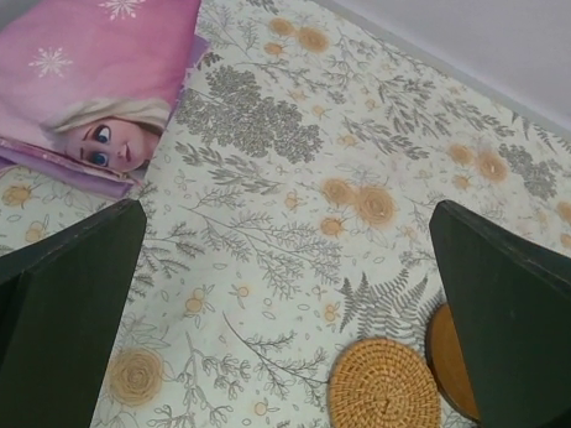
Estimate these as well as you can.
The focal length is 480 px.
### How far would my fingertips travel in a straight line to get to the round woven rattan coaster at <384, 400>? No need to be exact.
Roughly 31 cm.

### What is the separation between the fingertips and the brown coaster at <445, 356>? No need to be exact.
That's about 34 cm.

